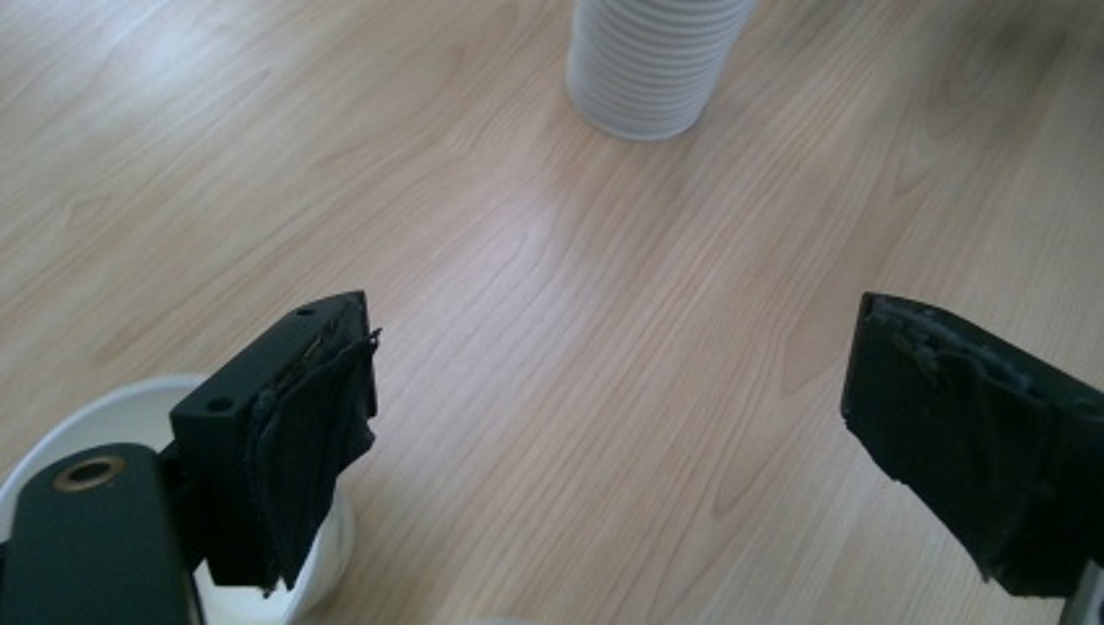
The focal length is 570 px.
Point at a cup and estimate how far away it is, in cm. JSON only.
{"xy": [649, 50], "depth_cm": 22.8}
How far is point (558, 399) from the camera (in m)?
0.225
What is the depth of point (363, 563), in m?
0.197
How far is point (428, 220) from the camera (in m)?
0.250
